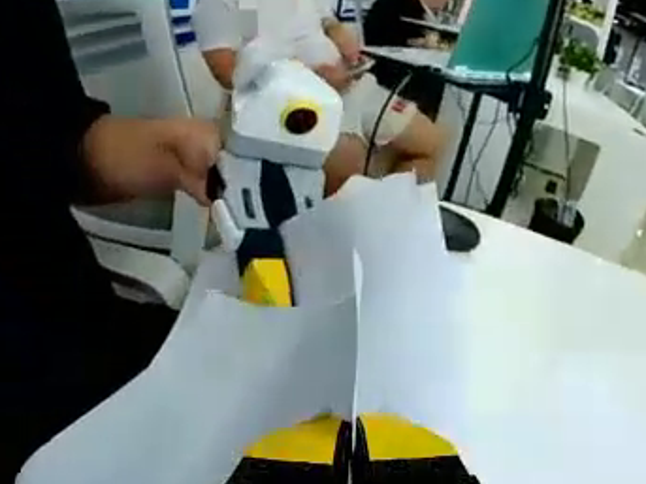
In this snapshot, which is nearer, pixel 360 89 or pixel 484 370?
pixel 484 370

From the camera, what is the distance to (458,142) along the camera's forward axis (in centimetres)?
167.9

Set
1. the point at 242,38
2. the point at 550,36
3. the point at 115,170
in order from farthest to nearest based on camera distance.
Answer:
the point at 242,38, the point at 550,36, the point at 115,170

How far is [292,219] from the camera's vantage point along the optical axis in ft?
0.854

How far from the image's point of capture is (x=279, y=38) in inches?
43.27

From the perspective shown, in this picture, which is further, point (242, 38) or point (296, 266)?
point (242, 38)

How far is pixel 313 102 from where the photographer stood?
0.253 metres

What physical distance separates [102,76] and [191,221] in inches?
12.41

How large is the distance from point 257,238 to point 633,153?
1.881 m

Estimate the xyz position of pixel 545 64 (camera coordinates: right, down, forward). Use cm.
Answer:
(42.8, -34.7, 63.0)

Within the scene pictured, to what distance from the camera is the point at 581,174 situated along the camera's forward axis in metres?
1.624

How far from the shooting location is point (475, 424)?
0.256 meters

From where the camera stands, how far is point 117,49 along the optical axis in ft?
1.602

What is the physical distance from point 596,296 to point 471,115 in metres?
1.301

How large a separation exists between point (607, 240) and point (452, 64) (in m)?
1.628

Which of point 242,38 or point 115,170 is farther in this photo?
point 242,38

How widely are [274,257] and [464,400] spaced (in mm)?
180

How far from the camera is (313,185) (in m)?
0.294

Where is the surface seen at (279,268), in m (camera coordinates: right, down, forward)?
(-0.026, 0.016, 0.239)

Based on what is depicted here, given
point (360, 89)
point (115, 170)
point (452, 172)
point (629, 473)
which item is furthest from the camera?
point (452, 172)

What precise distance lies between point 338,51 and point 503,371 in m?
1.176

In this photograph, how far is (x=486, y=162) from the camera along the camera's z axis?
1650 mm

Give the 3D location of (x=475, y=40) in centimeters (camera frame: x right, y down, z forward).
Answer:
(26.2, -35.4, 59.2)
